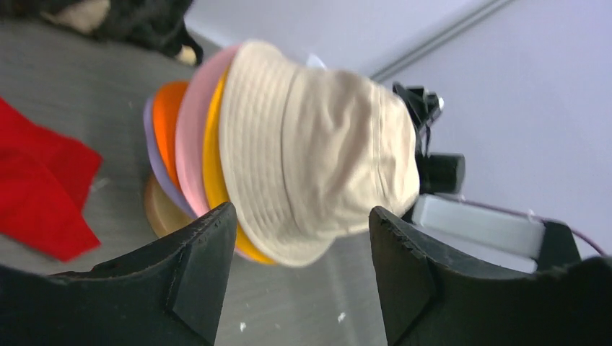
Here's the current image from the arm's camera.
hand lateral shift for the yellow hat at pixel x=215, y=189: left by 72 mm
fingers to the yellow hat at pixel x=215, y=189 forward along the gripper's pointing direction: 74 mm
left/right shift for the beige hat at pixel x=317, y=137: right by 12 mm
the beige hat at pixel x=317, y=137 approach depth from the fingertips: 97 mm
